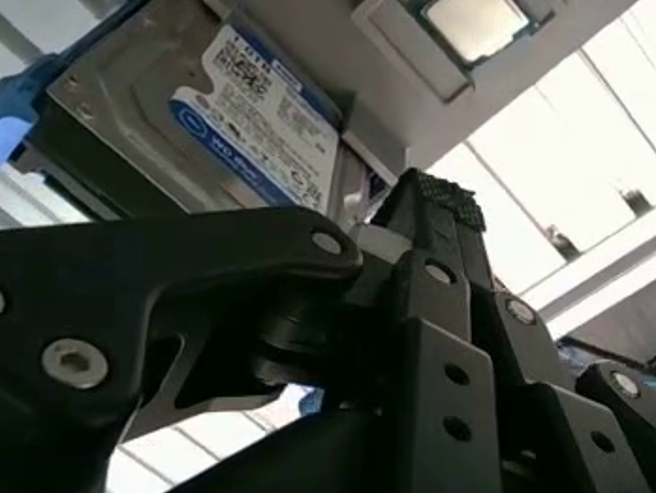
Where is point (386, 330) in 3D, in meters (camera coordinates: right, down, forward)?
(0.008, 0.012, 0.104)

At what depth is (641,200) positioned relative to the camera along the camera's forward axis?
0.344 meters

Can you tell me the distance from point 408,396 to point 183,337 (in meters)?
0.031

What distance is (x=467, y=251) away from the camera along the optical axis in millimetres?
139

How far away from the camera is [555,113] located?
325 millimetres

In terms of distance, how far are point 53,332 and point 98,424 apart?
0.012m

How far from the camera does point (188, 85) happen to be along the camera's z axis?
0.732 feet

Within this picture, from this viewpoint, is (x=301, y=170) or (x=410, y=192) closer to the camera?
(x=410, y=192)

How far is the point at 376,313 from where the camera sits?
11.1 cm

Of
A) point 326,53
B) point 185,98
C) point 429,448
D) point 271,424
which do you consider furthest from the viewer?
point 271,424

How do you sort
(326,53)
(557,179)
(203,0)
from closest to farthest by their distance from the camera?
1. (203,0)
2. (326,53)
3. (557,179)

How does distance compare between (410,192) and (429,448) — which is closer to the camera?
(429,448)

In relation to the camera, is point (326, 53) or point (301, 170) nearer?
point (301, 170)

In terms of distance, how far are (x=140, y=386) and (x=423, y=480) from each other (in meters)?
0.030

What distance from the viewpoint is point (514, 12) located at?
0.932 ft

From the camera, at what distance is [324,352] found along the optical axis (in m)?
0.110

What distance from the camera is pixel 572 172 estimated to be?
1.108 ft

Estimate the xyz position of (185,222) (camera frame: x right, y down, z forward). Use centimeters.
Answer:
(-1.9, -0.3, 10.2)

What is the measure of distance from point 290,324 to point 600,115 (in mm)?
259

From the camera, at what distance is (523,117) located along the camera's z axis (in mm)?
327

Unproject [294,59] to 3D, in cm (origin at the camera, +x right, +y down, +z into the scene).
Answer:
(-1.4, -7.7, 31.1)

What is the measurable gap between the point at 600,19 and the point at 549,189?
82mm

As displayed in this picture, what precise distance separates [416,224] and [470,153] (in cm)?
20.8
